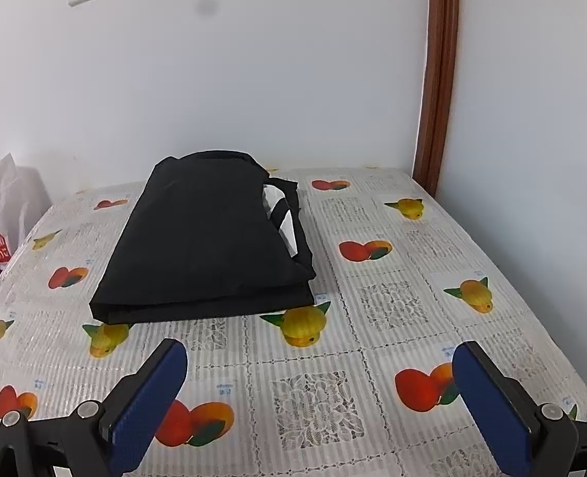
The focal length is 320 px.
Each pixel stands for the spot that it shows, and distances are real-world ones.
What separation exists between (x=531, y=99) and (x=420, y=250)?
0.35 metres

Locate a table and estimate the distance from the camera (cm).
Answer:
[313, 406], 28.2 cm

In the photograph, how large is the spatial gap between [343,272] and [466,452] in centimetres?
29.3

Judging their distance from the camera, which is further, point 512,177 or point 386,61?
point 386,61

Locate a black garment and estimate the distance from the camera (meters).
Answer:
[209,240], 0.390 meters

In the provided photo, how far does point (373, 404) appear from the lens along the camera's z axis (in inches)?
11.08

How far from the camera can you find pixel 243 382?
0.31 meters

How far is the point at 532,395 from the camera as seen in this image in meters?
0.26

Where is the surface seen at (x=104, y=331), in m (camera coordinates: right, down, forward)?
(-0.251, 0.118, 0.353)

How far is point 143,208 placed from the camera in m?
0.46

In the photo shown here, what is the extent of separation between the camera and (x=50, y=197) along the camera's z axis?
691mm

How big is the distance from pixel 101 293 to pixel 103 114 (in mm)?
502

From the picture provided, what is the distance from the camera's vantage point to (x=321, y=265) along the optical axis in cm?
46.2

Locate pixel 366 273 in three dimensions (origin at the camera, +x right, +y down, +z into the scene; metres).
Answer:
(0.105, 0.050, 0.447)

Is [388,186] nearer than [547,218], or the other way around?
[547,218]

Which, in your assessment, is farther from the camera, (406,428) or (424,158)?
(424,158)

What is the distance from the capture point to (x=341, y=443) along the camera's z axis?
24.9cm

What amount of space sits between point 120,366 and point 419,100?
82.2cm

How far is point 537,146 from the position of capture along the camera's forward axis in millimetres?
420
